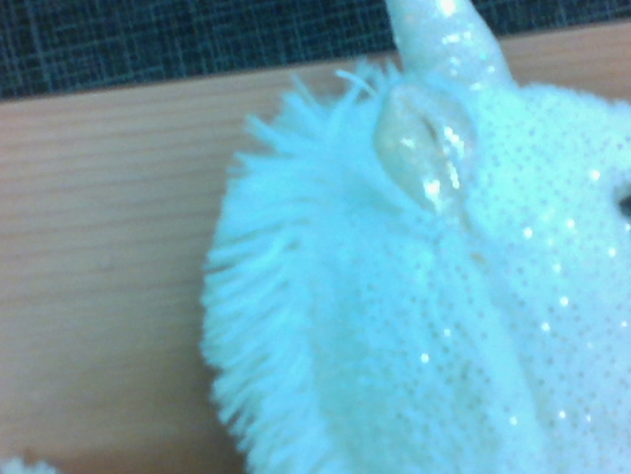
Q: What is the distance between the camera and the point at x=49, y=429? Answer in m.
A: 0.173 m
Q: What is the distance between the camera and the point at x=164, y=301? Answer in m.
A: 0.174 m
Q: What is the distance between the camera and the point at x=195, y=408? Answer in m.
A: 0.175 m
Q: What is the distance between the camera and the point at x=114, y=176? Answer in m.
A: 0.174 m
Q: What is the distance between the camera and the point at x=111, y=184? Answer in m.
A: 0.174 m
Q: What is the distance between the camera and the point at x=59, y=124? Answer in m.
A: 0.174 m
